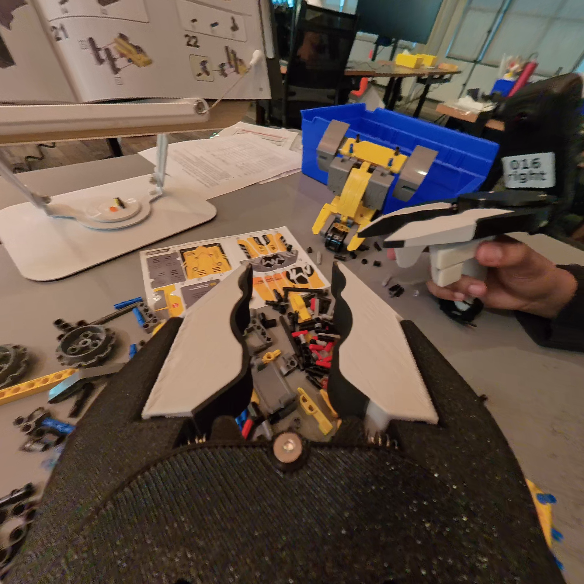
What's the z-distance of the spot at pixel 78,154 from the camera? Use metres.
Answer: 1.963 m
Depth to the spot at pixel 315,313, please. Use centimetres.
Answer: 25.7 cm
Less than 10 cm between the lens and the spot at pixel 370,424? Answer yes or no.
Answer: yes
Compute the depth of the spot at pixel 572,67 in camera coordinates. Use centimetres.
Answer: 392.8 cm
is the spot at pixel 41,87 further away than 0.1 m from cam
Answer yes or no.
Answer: yes
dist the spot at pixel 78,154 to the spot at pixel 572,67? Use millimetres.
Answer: 6977 mm
